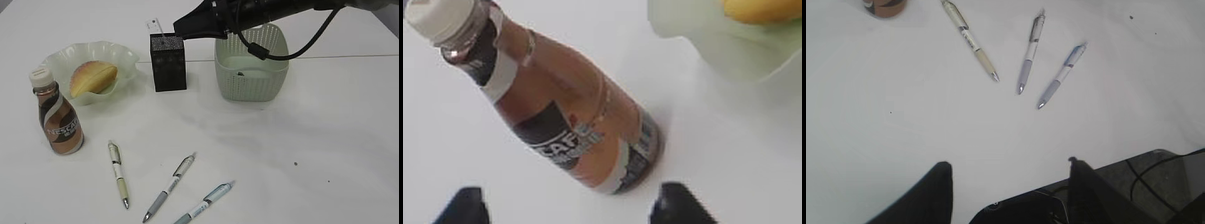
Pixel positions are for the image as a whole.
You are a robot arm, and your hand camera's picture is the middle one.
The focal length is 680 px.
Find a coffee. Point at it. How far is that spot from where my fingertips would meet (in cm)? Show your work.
Where the fingertips would meet: at (563, 204), depth ≈ 12.1 cm
Coffee: at (541, 102), depth ≈ 34.6 cm
Ahead = object depth - fingertip depth = 34.6 - 12.1 = 22.5 cm
Right of the fingertips ≈ -1.4 cm
Down from the fingertips ≈ -0.4 cm
Straight-line distance = √(ahead² + right² + down²) = √(22.5² + (-1.4)² + (-0.4)²) = 22.5 cm
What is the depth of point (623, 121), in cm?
37.2
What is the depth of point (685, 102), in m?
0.41
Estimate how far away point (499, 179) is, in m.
0.48
